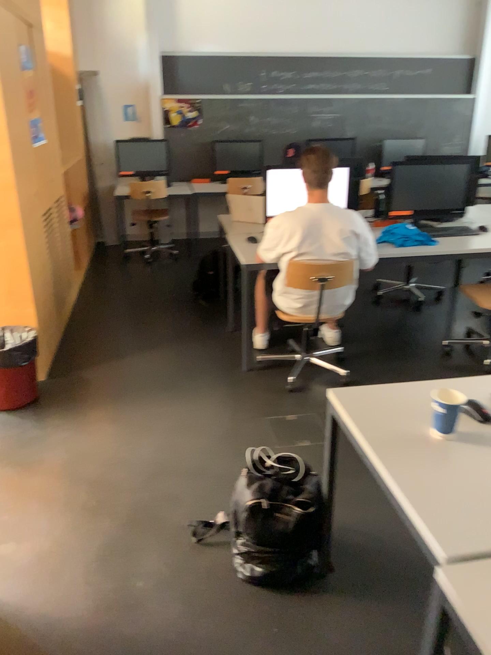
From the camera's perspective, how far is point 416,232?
340 centimetres

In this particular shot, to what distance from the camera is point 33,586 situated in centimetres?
188

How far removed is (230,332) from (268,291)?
54cm

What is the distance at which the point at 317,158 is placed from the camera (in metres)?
3.87

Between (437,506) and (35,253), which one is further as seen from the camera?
(35,253)

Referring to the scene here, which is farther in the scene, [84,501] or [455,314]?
[455,314]

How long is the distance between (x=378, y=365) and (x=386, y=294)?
4.58 ft

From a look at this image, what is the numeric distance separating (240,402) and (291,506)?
127 cm

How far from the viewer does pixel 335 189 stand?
3061 mm

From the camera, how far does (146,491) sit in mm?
2336

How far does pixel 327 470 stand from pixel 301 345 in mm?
1785

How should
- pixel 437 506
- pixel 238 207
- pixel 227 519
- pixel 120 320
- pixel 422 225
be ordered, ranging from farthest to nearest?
pixel 238 207
pixel 120 320
pixel 422 225
pixel 227 519
pixel 437 506

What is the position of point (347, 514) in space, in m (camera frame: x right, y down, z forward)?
(0.35, 0.66, 1.85)

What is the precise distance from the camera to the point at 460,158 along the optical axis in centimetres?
385

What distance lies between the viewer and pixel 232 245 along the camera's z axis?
4527mm

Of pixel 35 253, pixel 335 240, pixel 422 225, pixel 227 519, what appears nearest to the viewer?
pixel 227 519

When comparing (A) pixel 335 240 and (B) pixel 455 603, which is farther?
(A) pixel 335 240

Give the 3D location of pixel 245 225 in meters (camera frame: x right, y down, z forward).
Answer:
(0.01, -0.81, 4.63)

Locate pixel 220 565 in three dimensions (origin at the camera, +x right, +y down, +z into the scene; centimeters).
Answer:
(-9, 88, 195)

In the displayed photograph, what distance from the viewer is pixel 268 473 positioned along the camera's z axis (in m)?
1.85

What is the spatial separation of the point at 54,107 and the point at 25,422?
2294mm

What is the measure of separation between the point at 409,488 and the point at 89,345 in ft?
9.43

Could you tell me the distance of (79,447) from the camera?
263 centimetres
